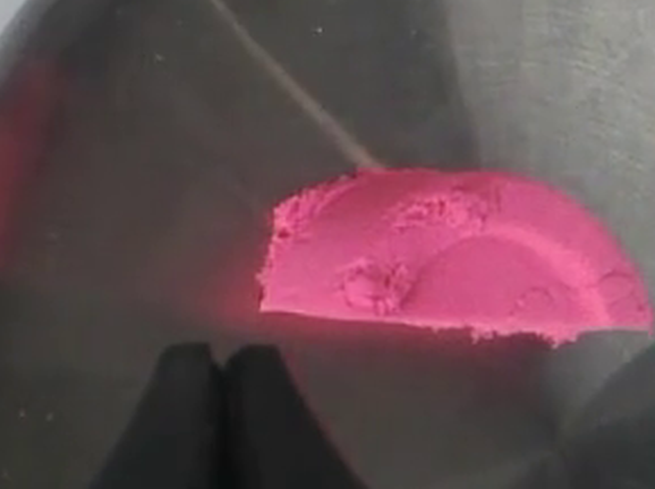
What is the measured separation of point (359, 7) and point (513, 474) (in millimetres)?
94

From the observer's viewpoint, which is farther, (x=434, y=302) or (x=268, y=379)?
(x=434, y=302)

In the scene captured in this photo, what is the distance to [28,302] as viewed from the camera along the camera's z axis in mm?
186

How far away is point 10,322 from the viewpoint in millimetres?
184

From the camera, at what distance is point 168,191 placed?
0.198 m

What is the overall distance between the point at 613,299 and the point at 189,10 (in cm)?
9.2

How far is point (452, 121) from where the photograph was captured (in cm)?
22.5

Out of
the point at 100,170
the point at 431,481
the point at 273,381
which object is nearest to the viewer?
the point at 273,381

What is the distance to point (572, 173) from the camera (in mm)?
236

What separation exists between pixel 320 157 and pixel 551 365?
62mm

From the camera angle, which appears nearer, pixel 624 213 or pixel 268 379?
pixel 268 379

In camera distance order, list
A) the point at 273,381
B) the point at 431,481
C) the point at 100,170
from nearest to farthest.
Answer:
1. the point at 273,381
2. the point at 100,170
3. the point at 431,481

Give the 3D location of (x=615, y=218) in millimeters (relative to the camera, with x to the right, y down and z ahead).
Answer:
(59, -6, 239)

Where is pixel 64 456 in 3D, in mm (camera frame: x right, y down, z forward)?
(-44, 36, 189)

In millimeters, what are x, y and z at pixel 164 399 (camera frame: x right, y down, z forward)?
(-15, 14, 102)

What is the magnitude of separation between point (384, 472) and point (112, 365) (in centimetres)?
5.4

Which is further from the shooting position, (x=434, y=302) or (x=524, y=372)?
(x=524, y=372)

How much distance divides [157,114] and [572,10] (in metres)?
0.097

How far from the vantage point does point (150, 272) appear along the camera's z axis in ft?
0.641

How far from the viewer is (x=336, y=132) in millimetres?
214

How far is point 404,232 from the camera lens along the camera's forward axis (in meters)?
0.191

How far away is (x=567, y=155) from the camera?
0.775 ft
